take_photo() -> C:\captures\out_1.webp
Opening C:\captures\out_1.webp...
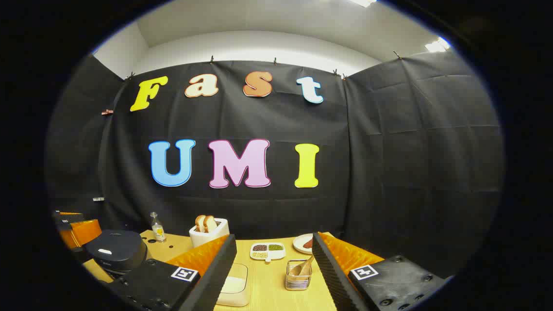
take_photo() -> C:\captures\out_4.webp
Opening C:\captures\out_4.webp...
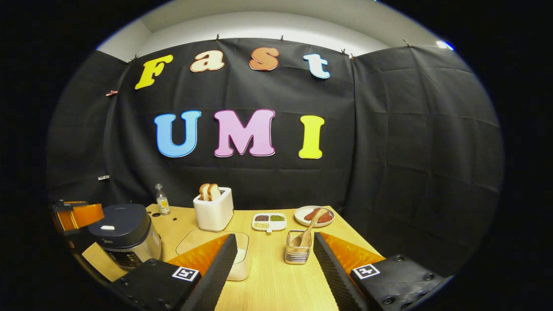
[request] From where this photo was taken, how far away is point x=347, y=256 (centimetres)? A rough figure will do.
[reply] Point x=347, y=256 is at a depth of 8 cm.
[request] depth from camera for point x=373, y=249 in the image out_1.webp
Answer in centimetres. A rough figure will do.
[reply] Point x=373, y=249 in the image out_1.webp lies at roughly 72 cm from the camera.
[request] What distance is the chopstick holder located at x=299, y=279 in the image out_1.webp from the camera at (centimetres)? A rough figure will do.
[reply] The distance from the camera to the chopstick holder located at x=299, y=279 in the image out_1.webp comes out to 31 cm.
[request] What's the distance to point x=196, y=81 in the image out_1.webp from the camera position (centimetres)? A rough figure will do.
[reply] The estimated depth of point x=196, y=81 in the image out_1.webp from the camera is 87 cm.
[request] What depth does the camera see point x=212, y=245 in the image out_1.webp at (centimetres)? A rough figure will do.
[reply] Looking through the camera, point x=212, y=245 in the image out_1.webp is about 11 cm away.
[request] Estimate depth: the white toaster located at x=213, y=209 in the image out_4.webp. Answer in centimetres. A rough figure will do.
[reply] The estimated depth of the white toaster located at x=213, y=209 in the image out_4.webp from the camera is 56 cm.
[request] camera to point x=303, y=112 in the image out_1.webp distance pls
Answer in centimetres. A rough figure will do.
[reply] The estimated depth of point x=303, y=112 in the image out_1.webp from the camera is 109 cm.
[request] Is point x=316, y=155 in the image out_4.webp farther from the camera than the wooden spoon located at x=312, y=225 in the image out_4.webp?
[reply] yes
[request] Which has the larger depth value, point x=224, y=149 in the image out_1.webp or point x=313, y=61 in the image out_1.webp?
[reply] Of point x=224, y=149 in the image out_1.webp and point x=313, y=61 in the image out_1.webp, the more distant from the viewpoint is point x=313, y=61 in the image out_1.webp.
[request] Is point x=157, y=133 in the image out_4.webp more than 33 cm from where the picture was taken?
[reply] yes
